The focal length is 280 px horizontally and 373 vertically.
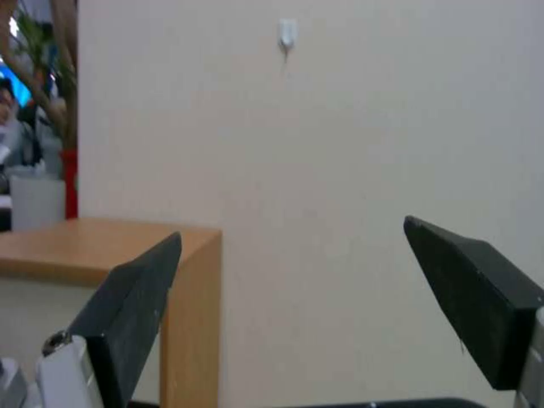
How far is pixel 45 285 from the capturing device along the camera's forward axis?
1.474ft

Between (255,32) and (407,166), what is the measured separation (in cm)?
46.5

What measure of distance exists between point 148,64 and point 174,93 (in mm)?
91

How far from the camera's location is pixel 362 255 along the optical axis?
0.737 meters

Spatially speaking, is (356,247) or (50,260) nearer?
(50,260)

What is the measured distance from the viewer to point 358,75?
27.18 inches

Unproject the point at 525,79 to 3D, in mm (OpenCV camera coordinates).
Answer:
(609, -230, 663)

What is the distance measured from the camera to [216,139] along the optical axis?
0.736 metres

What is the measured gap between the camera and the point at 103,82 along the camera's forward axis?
29.29 inches

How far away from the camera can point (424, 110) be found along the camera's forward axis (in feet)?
2.256

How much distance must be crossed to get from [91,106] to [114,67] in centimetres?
10.6

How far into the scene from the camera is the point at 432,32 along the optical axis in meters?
0.666

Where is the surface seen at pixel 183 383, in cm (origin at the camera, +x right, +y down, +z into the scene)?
(-16.7, 24.5, 50.0)

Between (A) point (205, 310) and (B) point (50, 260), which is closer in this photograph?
(B) point (50, 260)

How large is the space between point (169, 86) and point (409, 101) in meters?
0.622

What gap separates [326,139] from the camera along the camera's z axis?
71.4 centimetres

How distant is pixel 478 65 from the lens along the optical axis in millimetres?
667

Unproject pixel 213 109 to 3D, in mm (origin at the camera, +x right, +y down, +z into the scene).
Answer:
(-162, -192, 728)

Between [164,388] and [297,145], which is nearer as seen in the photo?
[164,388]

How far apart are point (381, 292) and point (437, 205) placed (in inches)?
8.78

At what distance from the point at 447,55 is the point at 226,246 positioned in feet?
2.195
